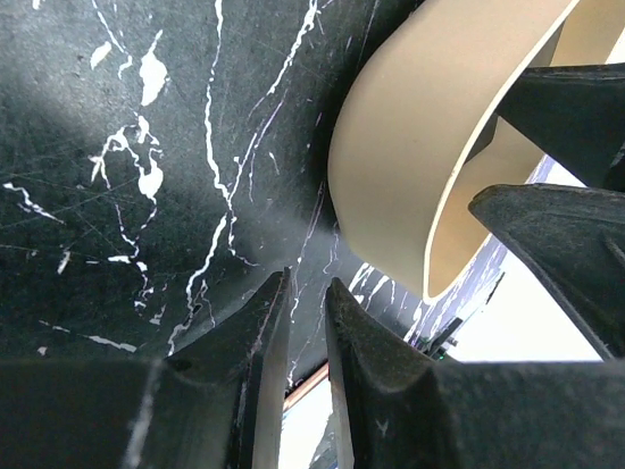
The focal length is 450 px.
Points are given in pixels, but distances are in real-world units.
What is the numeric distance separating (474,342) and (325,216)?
77.6 cm

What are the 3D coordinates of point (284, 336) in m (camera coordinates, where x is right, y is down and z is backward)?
(-0.008, 0.028, -0.125)

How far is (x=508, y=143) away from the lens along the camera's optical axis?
206mm

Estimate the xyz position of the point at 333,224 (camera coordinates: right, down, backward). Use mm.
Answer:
(8, -4, -174)

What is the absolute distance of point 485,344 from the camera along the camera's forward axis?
834 mm

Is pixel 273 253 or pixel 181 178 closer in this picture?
pixel 181 178

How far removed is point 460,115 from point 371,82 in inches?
1.14

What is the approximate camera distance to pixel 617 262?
0.129m

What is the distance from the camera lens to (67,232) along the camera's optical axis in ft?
0.281

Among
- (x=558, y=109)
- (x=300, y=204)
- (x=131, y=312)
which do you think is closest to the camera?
(x=131, y=312)

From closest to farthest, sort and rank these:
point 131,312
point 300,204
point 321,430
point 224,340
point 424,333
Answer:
point 224,340 → point 131,312 → point 300,204 → point 321,430 → point 424,333

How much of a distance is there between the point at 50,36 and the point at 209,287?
0.261ft

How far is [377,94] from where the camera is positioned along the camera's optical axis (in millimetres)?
123

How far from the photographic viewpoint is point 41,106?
2.78 inches

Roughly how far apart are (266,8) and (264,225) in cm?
6.2

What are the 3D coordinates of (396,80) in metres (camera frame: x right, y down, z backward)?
(0.023, -0.042, -0.121)

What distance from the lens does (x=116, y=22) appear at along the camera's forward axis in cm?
7.3

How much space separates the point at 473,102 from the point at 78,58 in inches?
3.38

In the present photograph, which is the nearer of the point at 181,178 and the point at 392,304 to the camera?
the point at 181,178

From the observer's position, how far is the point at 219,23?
0.089 metres

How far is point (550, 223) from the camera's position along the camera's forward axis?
0.416ft

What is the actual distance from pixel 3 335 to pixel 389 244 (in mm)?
99

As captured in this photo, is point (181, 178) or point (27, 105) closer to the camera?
point (27, 105)
